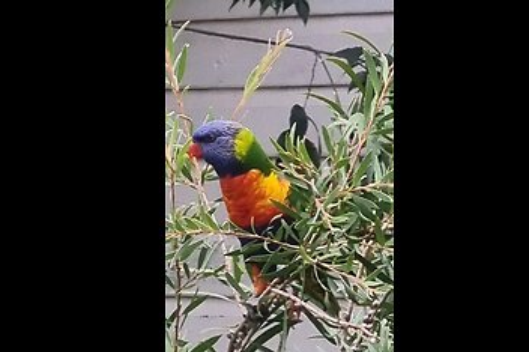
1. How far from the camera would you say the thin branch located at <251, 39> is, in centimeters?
around 145.6 centimeters
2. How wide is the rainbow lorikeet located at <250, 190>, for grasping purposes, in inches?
around 2.7 inches
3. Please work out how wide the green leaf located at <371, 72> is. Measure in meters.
around 0.009 meters
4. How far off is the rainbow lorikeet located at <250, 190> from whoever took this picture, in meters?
around 1.395 meters
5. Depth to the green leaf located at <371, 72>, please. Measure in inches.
around 52.9 inches
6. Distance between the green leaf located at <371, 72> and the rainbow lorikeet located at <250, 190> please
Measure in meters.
around 0.183 meters
